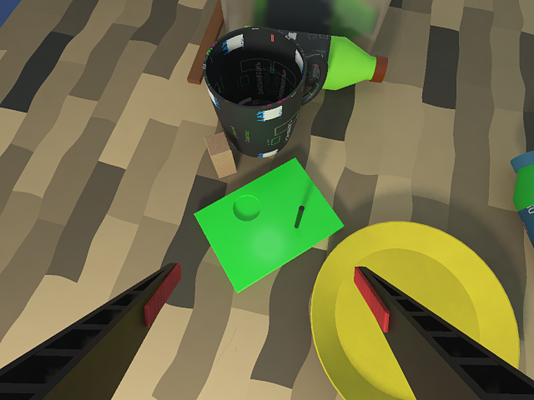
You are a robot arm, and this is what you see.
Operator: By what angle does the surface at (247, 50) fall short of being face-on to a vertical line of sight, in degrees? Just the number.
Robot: 89
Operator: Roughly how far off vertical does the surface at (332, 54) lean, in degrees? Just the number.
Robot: 64
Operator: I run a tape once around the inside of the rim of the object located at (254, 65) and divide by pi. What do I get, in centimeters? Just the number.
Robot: 9
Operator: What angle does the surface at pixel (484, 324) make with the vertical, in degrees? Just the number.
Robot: 60
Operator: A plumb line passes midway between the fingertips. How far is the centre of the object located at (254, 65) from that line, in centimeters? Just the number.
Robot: 20
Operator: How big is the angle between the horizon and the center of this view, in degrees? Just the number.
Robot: 70
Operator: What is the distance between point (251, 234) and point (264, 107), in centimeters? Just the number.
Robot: 13
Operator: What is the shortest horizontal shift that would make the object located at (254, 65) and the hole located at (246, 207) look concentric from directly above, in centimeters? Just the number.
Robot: 11
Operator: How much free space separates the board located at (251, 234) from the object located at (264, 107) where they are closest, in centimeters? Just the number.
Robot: 2
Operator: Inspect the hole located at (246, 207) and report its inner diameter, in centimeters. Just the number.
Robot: 3
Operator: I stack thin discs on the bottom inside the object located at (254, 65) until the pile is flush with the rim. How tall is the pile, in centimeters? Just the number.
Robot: 10
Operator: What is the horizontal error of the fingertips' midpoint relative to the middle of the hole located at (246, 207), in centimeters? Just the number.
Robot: 9
